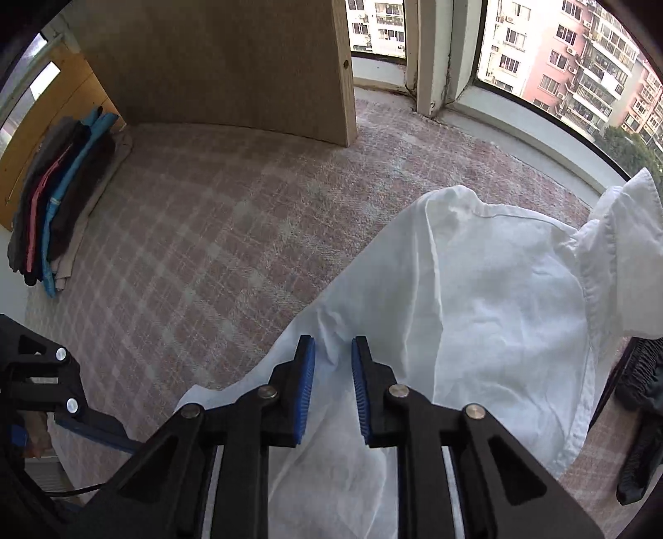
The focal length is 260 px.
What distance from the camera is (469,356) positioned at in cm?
13.5

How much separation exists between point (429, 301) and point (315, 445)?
0.11m

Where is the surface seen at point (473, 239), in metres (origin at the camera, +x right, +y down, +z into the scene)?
(0.100, -0.026, 0.157)

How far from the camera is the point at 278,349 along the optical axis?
5.90 inches

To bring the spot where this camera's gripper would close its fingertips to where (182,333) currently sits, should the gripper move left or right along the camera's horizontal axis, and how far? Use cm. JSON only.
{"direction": "left", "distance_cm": 13.8}

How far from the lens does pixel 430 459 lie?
49mm

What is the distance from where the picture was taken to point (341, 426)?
0.443 ft

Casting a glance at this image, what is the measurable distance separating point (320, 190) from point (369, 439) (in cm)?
20.2

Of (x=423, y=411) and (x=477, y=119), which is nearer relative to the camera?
(x=423, y=411)

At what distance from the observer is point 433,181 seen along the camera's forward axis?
0.20 m

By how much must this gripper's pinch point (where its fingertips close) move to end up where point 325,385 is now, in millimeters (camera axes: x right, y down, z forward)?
(-4, 27, 9)

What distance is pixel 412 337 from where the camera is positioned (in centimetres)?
12.9

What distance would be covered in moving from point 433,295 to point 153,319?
0.848 ft

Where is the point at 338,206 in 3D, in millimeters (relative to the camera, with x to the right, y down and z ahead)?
(7, -59, 213)

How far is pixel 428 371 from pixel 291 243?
14.4cm

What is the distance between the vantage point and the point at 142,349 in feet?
0.69

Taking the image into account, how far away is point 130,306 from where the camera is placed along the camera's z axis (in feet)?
0.76

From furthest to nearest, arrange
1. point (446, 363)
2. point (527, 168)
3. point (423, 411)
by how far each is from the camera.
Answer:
1. point (527, 168)
2. point (446, 363)
3. point (423, 411)

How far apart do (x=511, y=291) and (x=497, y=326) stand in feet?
0.09

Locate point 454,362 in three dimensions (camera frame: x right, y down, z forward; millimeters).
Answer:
(75, 52, 135)

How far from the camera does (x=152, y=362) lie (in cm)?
20.1

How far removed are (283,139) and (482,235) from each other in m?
0.22

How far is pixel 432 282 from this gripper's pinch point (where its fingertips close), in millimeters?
65

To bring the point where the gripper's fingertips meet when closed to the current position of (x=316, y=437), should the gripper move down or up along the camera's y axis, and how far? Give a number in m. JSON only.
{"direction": "down", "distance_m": 0.065}

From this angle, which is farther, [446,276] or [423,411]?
[446,276]

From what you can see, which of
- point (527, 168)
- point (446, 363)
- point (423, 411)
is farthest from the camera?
point (527, 168)

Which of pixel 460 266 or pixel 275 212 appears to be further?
pixel 275 212
